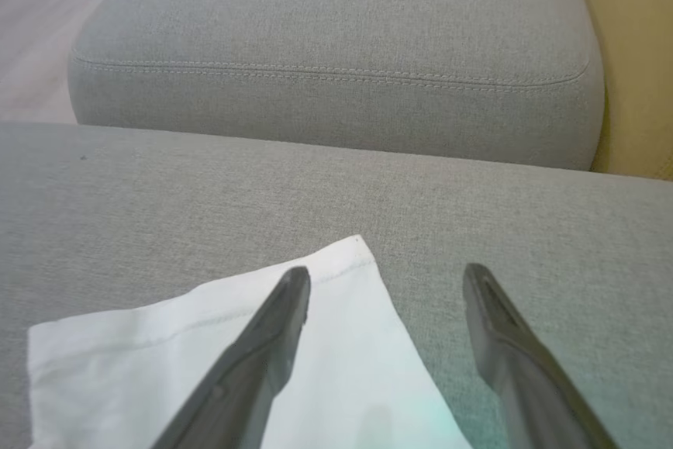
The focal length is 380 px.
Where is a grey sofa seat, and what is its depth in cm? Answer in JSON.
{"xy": [405, 43], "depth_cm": 33.2}
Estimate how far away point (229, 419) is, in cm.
6.5
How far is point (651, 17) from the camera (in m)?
0.327
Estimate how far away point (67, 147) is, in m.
0.234
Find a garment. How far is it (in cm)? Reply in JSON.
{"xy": [364, 437], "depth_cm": 12.5}
